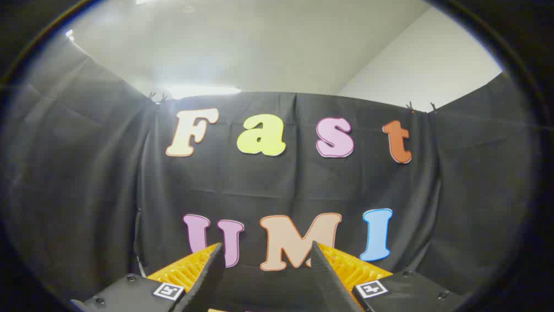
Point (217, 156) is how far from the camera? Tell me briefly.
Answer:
Along the camera's viewing axis, point (217, 156) is 0.863 meters out.
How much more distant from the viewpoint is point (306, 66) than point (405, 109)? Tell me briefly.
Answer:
From the viewpoint, point (306, 66) is farther than point (405, 109) by approximately 1.098 meters.
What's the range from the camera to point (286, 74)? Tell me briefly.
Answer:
Seen from the camera, point (286, 74) lies at a depth of 2.149 meters.
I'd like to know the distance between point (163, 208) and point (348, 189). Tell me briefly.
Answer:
Straight-line distance, point (163, 208) to point (348, 189): 0.929 meters.
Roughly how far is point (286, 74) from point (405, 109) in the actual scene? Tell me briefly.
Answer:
Straight-line distance, point (286, 74) to point (405, 109): 1.669 meters.
